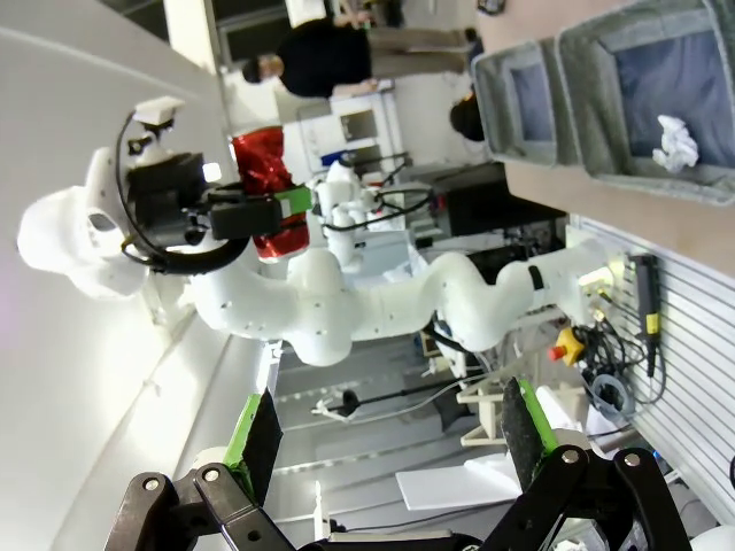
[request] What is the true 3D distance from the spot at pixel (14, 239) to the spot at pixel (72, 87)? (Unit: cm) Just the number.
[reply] 125
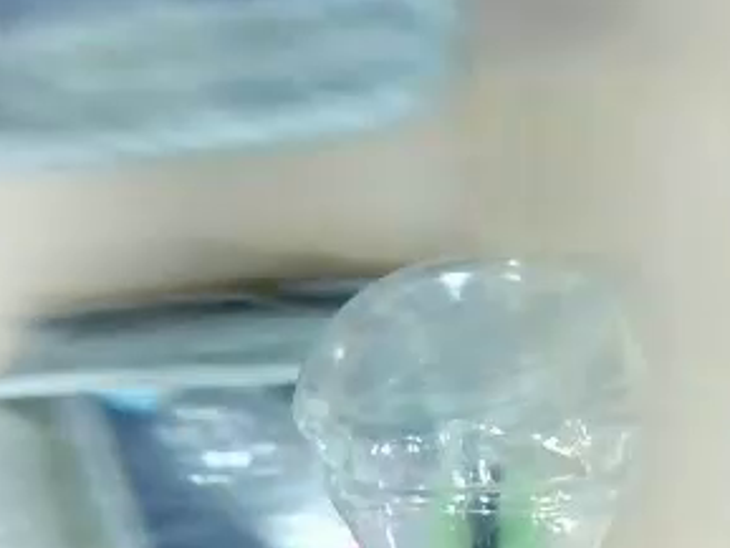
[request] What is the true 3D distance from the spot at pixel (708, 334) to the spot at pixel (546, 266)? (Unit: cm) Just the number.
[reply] 8
